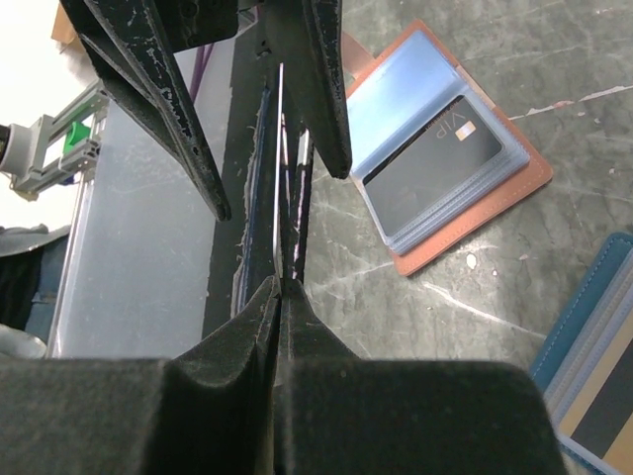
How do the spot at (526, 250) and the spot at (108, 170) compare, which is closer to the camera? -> The spot at (526, 250).
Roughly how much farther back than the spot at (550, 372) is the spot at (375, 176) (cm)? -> Roughly 8.9 centimetres.
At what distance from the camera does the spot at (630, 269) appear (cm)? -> Roughly 19.3 centimetres.
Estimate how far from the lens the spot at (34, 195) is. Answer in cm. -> Roughly 97.5 centimetres.
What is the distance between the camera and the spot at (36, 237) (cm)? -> Roughly 99.2 centimetres.
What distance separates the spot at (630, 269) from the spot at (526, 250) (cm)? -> Roughly 5.0 centimetres.
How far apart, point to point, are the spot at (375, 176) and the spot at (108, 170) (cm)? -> Roughly 54.0 centimetres.
